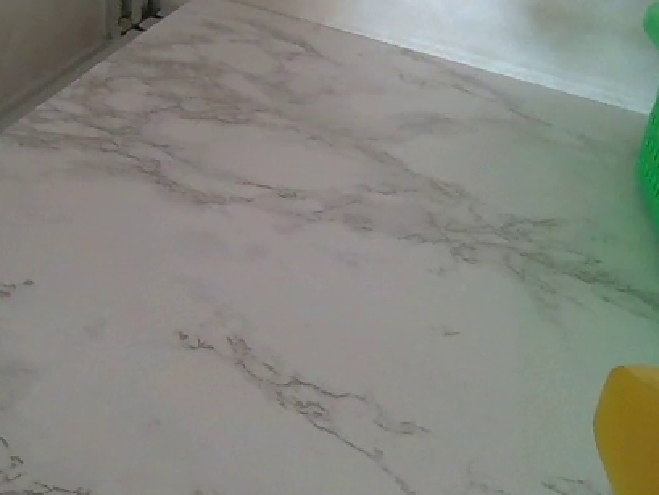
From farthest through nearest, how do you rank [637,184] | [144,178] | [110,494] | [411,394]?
[637,184] → [144,178] → [411,394] → [110,494]

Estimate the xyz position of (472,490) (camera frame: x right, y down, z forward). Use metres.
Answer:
(0.047, 0.080, 0.218)

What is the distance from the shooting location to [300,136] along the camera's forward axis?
14.21 inches

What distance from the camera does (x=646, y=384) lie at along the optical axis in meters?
0.089

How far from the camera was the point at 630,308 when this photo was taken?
0.303 meters

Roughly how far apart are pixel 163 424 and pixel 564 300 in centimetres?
18.8

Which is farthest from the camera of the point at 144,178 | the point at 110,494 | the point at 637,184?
the point at 637,184

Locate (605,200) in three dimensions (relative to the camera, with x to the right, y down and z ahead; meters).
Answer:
(0.155, -0.027, 0.369)

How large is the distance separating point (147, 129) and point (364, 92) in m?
0.151

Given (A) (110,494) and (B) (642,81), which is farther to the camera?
(B) (642,81)

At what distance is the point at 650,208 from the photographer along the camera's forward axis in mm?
358

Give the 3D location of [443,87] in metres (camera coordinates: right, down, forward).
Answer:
(0.079, -0.112, 0.442)

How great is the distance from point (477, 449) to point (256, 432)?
78 mm

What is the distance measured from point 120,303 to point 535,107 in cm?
32.6

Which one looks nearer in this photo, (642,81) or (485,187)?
(485,187)

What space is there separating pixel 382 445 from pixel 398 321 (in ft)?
0.194

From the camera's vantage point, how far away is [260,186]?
12.52 inches

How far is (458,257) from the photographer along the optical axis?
0.307 metres

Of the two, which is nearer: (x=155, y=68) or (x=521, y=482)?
(x=521, y=482)

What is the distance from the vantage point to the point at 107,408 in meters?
0.210

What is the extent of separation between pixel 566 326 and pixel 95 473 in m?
0.201

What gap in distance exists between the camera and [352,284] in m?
0.279

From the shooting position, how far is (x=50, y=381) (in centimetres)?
21.3
